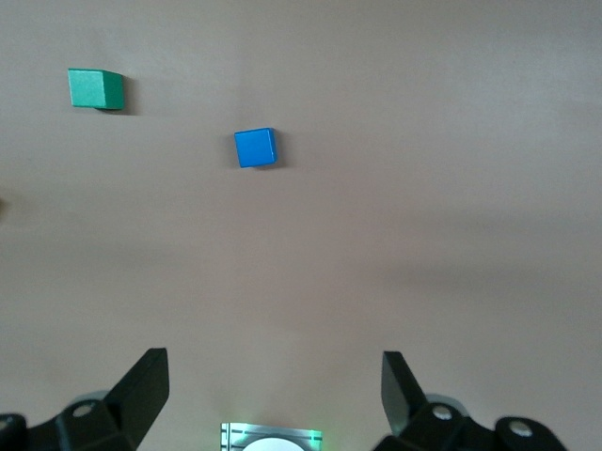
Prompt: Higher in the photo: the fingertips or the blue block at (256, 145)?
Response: the blue block at (256, 145)

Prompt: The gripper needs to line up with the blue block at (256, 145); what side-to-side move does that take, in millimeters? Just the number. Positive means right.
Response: -51

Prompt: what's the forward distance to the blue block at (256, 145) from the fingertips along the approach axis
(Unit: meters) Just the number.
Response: 0.363

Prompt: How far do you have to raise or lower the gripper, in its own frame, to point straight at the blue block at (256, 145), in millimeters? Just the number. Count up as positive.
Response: 133

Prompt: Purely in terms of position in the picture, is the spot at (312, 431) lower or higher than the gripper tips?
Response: lower

